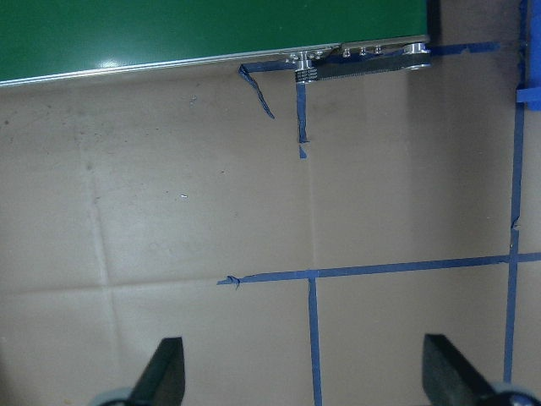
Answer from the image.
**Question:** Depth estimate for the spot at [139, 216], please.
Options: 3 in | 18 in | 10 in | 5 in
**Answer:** 18 in

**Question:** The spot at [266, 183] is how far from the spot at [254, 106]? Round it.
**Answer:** 3 in.

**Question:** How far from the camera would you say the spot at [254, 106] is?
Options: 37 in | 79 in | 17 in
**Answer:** 17 in

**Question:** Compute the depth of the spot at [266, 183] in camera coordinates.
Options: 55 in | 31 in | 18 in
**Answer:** 18 in

